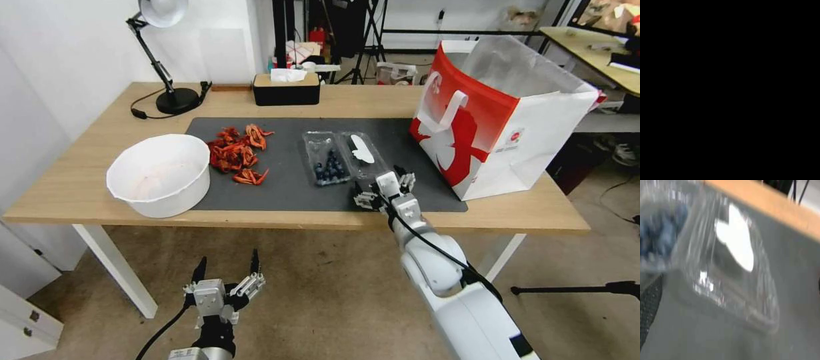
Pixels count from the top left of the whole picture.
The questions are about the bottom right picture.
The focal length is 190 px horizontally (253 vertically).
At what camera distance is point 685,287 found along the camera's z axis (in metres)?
0.19

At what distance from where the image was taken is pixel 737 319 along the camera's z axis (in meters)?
0.19

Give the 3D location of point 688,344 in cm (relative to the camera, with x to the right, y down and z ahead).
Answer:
(-3.4, 4.5, 15.1)

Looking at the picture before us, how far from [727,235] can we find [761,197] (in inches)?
12.69

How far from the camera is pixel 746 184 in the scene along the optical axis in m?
0.55

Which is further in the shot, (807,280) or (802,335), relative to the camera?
(807,280)

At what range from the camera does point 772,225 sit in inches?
15.63

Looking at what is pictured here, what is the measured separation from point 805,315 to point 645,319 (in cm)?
19.4

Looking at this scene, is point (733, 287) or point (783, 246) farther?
point (783, 246)

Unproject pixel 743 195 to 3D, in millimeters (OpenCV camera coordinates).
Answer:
(32, -138, 467)

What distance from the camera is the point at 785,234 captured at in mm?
386

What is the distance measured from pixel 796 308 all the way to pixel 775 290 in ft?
0.10

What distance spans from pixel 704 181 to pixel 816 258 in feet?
0.90

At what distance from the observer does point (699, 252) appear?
237 mm

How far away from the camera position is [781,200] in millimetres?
570

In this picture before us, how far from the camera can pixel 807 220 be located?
53.1 cm

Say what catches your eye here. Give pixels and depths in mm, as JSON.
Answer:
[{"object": "lid", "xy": [732, 269], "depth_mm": 239}]

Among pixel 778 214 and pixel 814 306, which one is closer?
pixel 814 306
